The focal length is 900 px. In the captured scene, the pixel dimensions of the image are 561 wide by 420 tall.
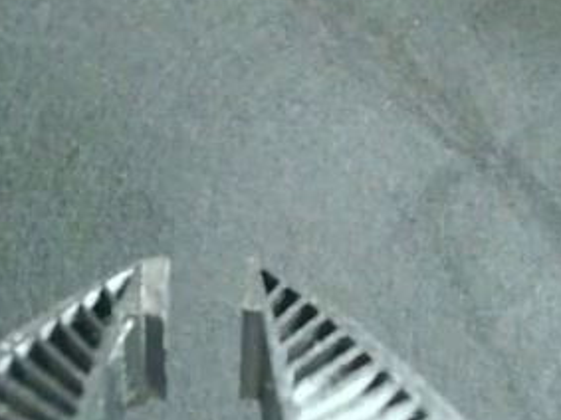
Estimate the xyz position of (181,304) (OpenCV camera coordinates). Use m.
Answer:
(-0.020, 0.019, 0.185)

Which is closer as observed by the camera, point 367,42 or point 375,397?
point 375,397

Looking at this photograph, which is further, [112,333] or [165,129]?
[165,129]

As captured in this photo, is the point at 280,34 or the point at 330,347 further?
the point at 280,34

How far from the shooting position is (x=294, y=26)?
22.1 cm

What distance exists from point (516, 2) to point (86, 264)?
137mm

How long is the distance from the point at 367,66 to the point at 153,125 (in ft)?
0.188

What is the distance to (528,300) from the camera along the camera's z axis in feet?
0.679

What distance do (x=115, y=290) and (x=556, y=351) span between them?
0.389 feet

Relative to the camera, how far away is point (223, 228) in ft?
0.635

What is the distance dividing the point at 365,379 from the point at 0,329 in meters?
0.094

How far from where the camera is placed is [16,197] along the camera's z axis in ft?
0.603

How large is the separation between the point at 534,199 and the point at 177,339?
9.3cm

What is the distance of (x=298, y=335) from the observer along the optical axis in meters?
0.110

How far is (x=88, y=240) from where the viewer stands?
7.26 inches

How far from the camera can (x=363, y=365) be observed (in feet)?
0.348

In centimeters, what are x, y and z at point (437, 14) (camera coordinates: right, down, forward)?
(4.1, -5.1, 23.5)

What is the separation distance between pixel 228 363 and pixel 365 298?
0.034m

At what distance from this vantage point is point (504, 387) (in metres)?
0.197

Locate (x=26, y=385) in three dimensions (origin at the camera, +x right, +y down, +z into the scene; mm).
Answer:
(-28, 19, 100)

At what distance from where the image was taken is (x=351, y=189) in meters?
0.206
